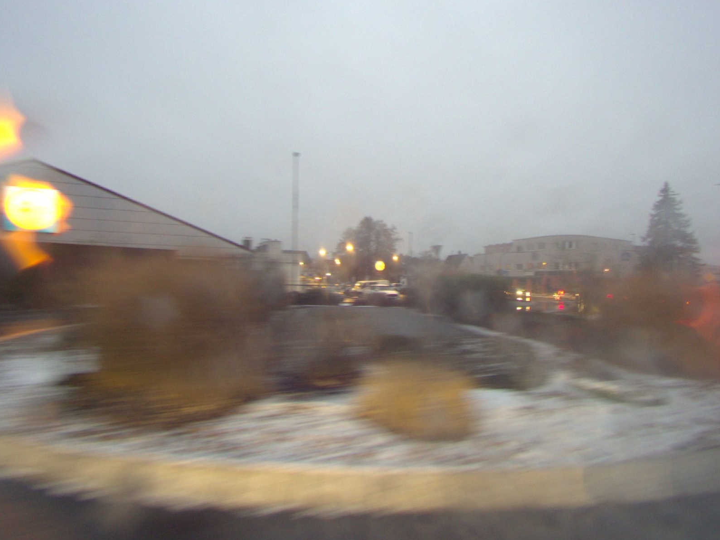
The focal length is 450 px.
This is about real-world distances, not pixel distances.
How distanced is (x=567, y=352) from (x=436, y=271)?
661cm

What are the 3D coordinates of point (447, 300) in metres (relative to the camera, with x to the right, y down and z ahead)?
(1.95, 0.64, 9.89)

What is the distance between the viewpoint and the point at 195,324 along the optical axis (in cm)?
410

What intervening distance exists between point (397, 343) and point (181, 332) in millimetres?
2560

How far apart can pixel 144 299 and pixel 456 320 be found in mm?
6601

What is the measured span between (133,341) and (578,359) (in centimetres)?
508

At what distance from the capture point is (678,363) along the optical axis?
636cm

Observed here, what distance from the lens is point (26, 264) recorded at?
1859 cm

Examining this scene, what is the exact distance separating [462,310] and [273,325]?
18.1 ft

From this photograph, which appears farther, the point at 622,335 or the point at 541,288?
the point at 541,288

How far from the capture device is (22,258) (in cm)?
1856

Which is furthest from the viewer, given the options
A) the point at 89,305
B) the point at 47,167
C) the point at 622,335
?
the point at 47,167

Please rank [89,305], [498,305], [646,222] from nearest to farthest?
[89,305] → [498,305] → [646,222]

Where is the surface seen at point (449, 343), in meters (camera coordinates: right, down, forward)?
(1.11, 0.88, 5.52)

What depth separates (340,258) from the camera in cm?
6053

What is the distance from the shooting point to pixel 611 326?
24.5 ft

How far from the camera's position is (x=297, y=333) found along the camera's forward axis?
4.98 meters

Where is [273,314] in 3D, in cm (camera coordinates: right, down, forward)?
(-101, 51, 525)

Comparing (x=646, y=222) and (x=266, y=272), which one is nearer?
(x=266, y=272)

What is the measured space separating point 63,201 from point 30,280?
986cm

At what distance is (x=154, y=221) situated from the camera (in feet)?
93.3

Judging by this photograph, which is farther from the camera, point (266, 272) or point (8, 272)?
point (8, 272)

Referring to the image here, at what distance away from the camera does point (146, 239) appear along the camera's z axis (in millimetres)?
28263
